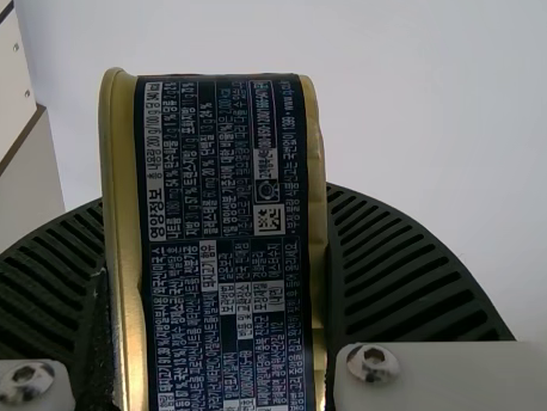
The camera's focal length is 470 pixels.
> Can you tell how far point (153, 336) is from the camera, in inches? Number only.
4.0
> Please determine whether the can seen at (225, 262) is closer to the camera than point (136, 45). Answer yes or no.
Yes
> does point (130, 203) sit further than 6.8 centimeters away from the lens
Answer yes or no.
Yes
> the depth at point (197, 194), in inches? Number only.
3.9
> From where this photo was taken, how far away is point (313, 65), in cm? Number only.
71.7
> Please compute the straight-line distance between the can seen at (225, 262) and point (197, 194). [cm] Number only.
1.6
